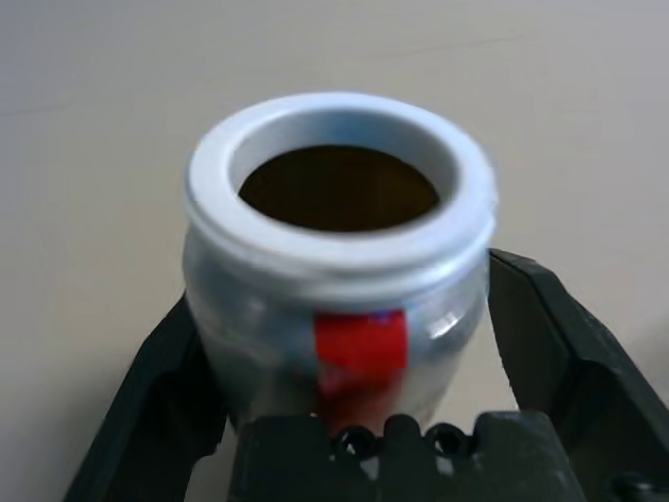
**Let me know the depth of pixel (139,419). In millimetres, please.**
69 mm.

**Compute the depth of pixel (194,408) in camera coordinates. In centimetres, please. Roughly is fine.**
8 cm.

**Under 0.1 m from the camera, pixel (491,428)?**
Yes.

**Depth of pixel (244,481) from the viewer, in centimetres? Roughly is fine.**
6 cm.

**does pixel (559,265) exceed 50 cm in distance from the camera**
No.

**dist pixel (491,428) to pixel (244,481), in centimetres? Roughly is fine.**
4 cm.

